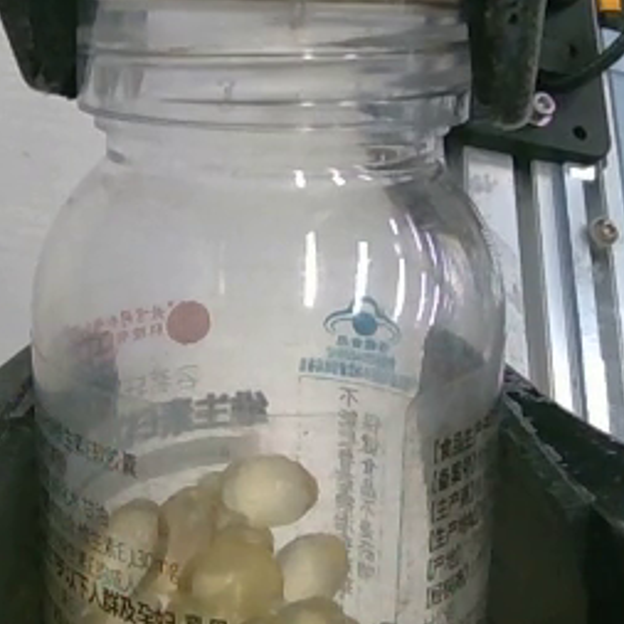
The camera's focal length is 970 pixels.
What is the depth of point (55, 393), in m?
0.098
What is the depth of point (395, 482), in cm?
9.0
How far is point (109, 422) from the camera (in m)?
0.092
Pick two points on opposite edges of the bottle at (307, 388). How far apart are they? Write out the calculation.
Real size ≈ 4.8 cm
Edges: (38, 388), (499, 388)
Apparent size = 499 − 38 = 461 px
